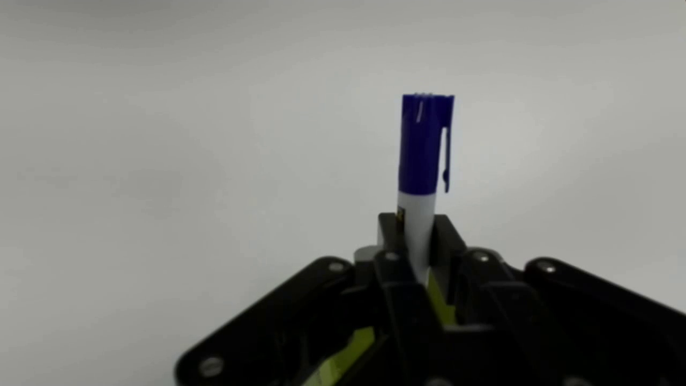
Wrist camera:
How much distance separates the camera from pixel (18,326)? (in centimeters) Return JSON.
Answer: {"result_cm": 21.2}
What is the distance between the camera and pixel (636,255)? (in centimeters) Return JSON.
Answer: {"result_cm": 37.2}
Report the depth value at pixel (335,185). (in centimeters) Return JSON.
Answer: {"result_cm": 29.6}
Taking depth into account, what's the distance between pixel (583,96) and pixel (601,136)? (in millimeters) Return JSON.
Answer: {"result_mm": 46}
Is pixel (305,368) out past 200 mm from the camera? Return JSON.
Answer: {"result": false}
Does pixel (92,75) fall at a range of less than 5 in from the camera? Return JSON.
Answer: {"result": false}
